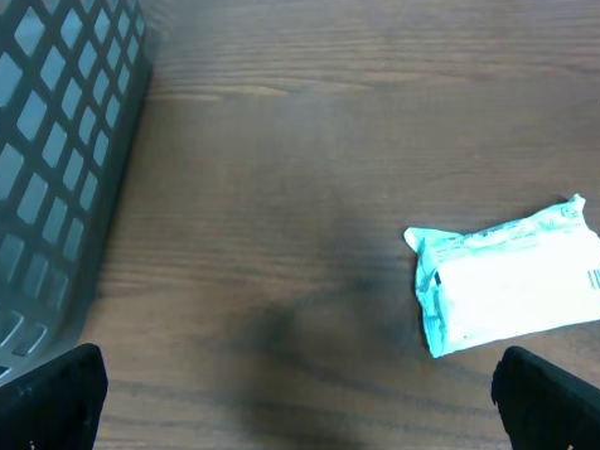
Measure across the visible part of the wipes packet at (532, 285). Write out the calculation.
Real size ~ 6.7 cm
Opposite edges: (520, 219), (541, 329)
Size in the image = sqrt((541 - 520)**2 + (329 - 219)**2) = 112 px
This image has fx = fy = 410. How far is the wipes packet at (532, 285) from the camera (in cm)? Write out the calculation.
Distance = focal length * real size / size in the image = 410 * 6.7 / 112 = 24.5 cm
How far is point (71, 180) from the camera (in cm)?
24.9
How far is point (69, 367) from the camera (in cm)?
8.5
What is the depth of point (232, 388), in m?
0.248
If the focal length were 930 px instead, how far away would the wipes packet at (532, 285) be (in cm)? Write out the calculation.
Distance = focal length * real size / size in the image = 930 * 6.7 / 112 = 55.6 cm
